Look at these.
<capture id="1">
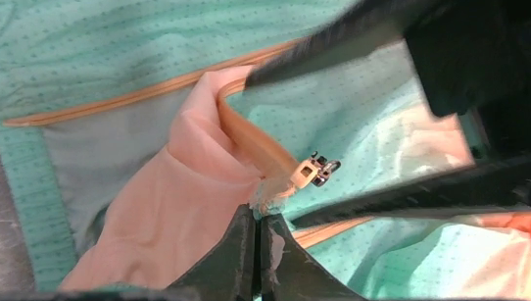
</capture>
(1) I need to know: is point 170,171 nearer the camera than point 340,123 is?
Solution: yes
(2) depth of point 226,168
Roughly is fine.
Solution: 19 centimeters
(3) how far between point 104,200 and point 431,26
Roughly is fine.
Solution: 18 centimeters
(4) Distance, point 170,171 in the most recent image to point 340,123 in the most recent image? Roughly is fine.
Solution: 13 centimeters
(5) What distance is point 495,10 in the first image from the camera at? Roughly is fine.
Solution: 13 centimeters
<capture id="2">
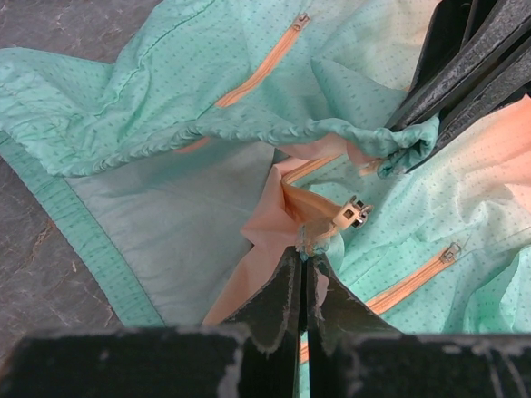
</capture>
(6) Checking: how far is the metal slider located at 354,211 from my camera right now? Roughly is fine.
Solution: 13 centimeters
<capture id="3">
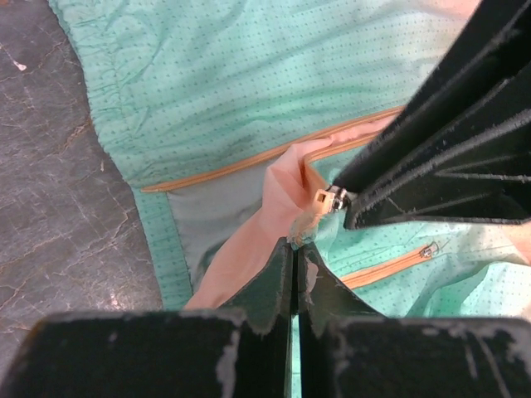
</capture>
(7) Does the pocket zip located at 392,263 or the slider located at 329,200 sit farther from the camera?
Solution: the pocket zip
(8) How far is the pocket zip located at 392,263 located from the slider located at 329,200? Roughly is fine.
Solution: 19 centimeters
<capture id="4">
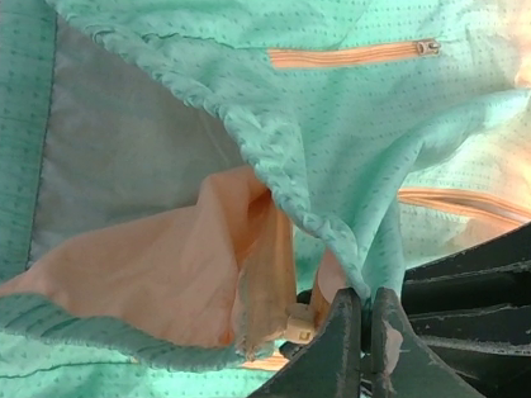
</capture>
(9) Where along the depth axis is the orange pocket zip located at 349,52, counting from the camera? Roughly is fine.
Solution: 34 centimeters
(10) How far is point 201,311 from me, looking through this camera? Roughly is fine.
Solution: 23 centimeters
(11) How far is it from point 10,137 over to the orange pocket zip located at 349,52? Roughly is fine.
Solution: 19 centimeters
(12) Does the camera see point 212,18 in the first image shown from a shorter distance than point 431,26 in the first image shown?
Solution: no
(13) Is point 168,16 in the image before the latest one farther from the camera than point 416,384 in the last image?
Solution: yes
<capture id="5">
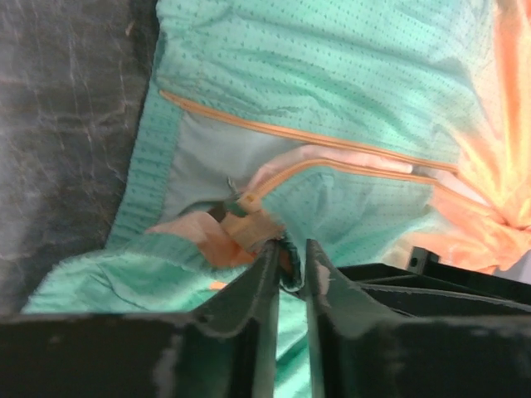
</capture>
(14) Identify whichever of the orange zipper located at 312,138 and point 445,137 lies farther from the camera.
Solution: point 445,137
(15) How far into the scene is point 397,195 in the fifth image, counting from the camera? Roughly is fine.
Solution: 33 centimeters
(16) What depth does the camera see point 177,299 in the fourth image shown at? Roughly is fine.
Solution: 24 centimeters
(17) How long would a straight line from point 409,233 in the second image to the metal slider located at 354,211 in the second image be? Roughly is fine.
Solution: 17 centimeters
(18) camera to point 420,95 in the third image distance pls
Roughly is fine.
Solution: 13 centimeters
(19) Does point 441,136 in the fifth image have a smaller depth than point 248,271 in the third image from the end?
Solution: no
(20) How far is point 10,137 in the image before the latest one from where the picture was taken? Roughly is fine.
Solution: 26 centimeters
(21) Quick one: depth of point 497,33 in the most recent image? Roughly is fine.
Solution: 35 centimeters
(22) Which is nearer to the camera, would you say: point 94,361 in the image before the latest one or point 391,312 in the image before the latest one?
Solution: point 391,312 in the image before the latest one
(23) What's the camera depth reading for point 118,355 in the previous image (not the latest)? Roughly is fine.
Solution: 27 centimeters
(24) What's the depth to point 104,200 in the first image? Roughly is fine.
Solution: 22 centimeters
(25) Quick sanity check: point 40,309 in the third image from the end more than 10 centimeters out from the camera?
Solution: yes
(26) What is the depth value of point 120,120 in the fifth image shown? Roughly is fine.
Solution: 19 centimeters
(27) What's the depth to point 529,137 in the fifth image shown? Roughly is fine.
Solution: 49 centimeters
